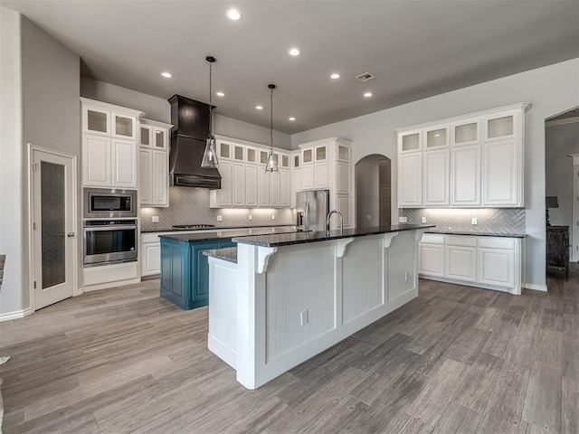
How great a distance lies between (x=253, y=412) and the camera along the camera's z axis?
1.75 meters

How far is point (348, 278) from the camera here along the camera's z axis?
274cm

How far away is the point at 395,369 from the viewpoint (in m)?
2.23

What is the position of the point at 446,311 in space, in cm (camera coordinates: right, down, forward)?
(194, 117, 352)

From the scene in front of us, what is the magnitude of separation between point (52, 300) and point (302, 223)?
16.2ft

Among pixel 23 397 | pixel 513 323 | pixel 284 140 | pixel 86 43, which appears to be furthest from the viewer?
pixel 284 140

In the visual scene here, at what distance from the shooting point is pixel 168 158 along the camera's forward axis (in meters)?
5.44

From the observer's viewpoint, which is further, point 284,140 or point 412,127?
point 284,140

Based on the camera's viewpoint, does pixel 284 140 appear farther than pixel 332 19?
Yes

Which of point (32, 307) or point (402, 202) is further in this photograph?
point (402, 202)

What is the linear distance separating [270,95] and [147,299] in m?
4.01

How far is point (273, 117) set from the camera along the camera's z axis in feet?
21.9

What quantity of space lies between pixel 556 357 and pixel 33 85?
6.11 metres

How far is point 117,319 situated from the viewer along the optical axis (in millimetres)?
3227

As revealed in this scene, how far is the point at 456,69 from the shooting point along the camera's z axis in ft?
14.1

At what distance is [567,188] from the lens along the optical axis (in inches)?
263

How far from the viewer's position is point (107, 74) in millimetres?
4578

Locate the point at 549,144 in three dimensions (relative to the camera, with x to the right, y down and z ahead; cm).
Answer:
(620, -174, 680)

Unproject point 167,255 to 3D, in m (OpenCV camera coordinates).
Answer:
(-1.64, 0.52, 3.86)

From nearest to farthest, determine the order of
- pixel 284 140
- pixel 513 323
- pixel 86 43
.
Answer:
1. pixel 513 323
2. pixel 86 43
3. pixel 284 140

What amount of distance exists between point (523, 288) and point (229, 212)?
5.66 metres

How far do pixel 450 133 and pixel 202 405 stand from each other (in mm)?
5221

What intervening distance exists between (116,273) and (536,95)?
23.2ft
